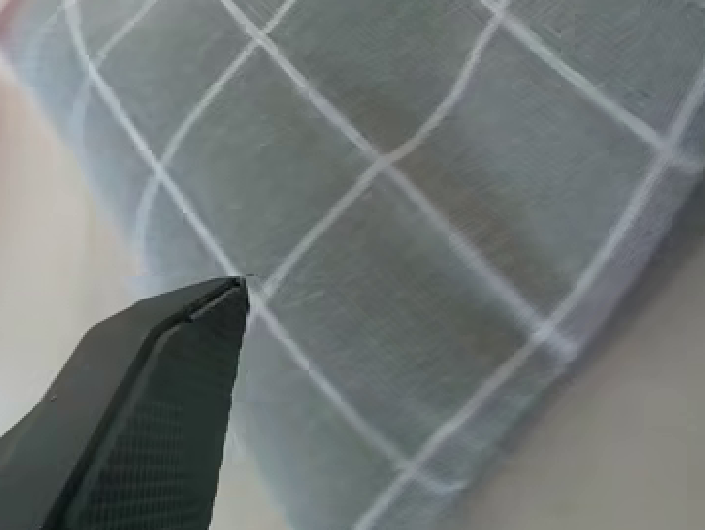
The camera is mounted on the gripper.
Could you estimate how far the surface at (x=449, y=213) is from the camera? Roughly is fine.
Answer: around 0.12 metres
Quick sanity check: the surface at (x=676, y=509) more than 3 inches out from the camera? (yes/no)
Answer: yes
